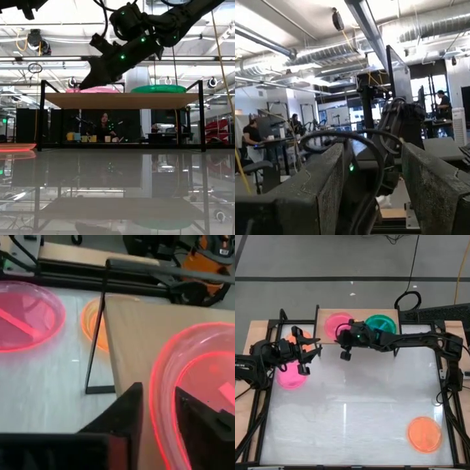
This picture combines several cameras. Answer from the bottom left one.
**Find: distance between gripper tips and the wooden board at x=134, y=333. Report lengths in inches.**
2.1

